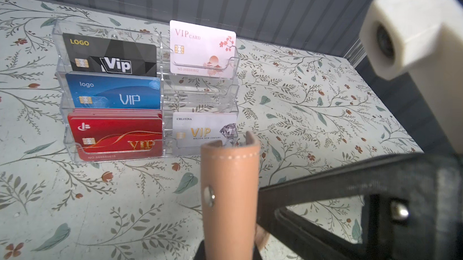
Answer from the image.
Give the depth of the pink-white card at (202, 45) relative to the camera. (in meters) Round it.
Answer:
0.25 m.
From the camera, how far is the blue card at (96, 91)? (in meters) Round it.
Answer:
0.20 m.
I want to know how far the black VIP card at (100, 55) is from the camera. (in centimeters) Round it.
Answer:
20 cm.
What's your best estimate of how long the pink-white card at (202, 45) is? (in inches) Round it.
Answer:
3 in.
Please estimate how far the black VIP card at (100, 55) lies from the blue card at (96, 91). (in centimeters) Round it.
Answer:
4 cm.
